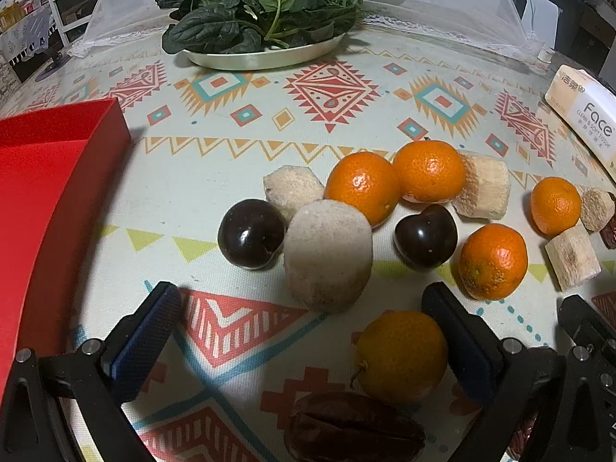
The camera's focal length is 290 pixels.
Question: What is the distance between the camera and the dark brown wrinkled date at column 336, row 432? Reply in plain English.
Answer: Close to 6.6 centimeters.

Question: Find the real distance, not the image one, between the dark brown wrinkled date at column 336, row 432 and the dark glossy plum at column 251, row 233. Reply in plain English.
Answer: It comes to 7.8 centimeters.

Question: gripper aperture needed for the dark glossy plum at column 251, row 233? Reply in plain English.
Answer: Probably around 2.5 centimeters.

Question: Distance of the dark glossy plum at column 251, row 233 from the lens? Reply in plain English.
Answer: The camera is 10.8 centimeters from the dark glossy plum at column 251, row 233.

